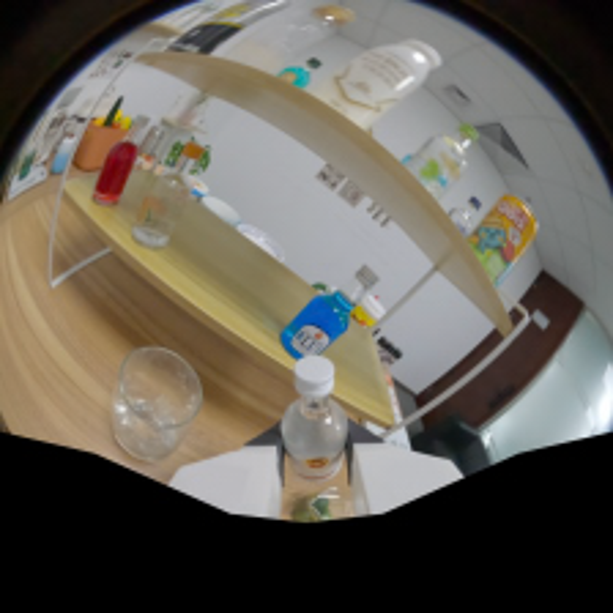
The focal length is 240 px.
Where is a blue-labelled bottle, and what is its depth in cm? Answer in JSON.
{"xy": [318, 329], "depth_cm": 19.4}
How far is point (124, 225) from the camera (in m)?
0.165
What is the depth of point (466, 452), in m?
1.388
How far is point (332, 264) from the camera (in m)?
2.038
